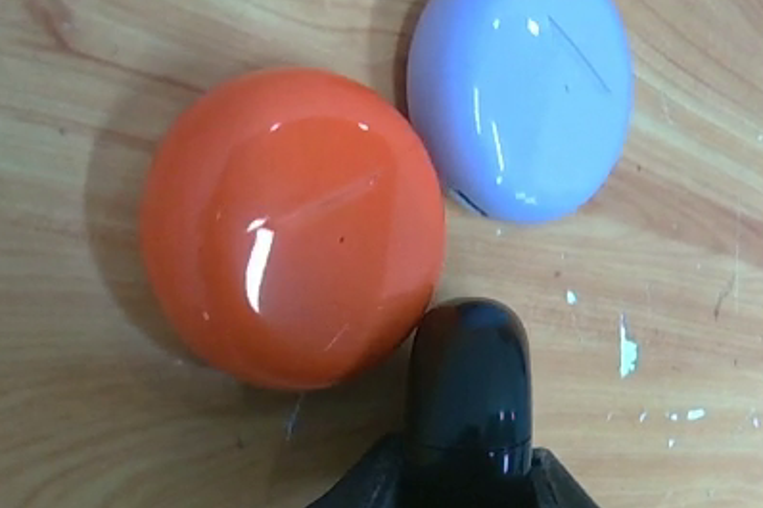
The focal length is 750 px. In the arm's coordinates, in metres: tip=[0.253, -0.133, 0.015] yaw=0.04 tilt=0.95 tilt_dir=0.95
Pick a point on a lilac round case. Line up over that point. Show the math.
Lilac round case: pixel (520, 75)
Going straight down, the gripper lands at: (428, 445)
Offset right in the picture: about 0.002 m
Offset up in the picture: about 0.071 m
Picture right, in the arm's axes = (cos(yaw), sin(yaw)) = (cos(0.04), sin(0.04)) = (0.999, 0.040)
Picture up, in the arm's axes = (-sin(yaw), cos(yaw)) = (-0.040, 0.999)
Move = offset right * picture right + offset up * picture up = 0.002 * (0.999, 0.040) + 0.071 * (-0.040, 0.999) = (-0.001, 0.071) m
Goal = tip + move = (0.253, -0.133) + (-0.001, 0.071) = (0.252, -0.062) m
Length of the move = sqrt((-0.001)^2 + 0.071^2) = 0.071 m
Lined up already (within 0.02 m)? 0.071 >= 0.02, so no
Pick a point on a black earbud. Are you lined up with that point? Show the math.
Black earbud: pixel (464, 487)
Going straight down, the gripper lands at: (428, 445)
Offset right in the picture: about -0.023 m, after correcting for the viewing angle (in raw pixels, the point is right of the landing spot)
Offset up in the picture: about 0.006 m, after correcting for the viewing angle (in raw pixels, the point is below the landing spot)
Picture right, in the arm's axes = (cos(yaw), sin(yaw)) = (cos(0.04), sin(0.04)) = (0.999, 0.040)
Picture up, in the arm's axes = (-sin(yaw), cos(yaw)) = (-0.040, 0.999)
Move = offset right * picture right + offset up * picture up = -0.023 * (0.999, 0.040) + 0.006 * (-0.040, 0.999) = (-0.023, 0.005) m
Goal = tip + move = (0.253, -0.133) + (-0.023, 0.005) = (0.230, -0.128) m
Length of the move = sqrt((-0.023)^2 + 0.005^2) = 0.024 m
Lined up (within 0.02 m)? 0.024 >= 0.02, so no
